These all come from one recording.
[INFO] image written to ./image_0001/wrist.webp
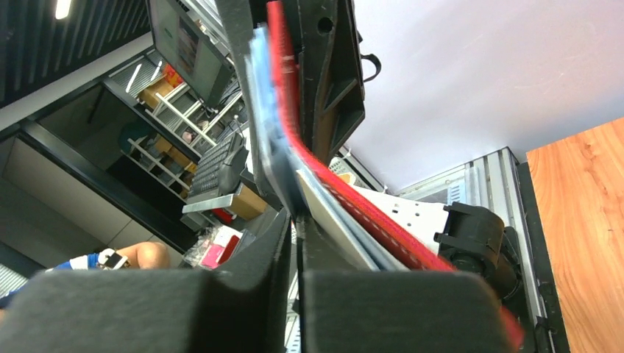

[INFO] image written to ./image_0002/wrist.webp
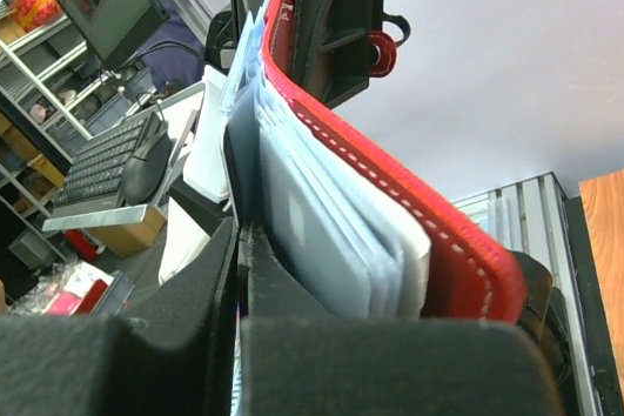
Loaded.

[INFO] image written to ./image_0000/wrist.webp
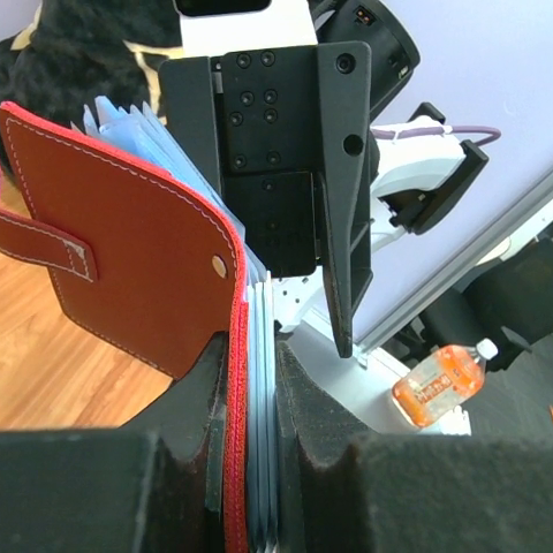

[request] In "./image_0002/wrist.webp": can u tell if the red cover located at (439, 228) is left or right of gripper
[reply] right
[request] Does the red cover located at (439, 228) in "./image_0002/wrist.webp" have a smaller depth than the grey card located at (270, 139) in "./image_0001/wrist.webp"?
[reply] yes
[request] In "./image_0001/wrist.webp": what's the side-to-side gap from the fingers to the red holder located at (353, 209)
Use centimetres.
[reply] right by 2.0 centimetres
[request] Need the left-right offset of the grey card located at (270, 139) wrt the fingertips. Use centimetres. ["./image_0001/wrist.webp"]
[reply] left by 0.9 centimetres
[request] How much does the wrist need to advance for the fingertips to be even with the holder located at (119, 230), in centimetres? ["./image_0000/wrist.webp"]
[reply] ~2.5 centimetres
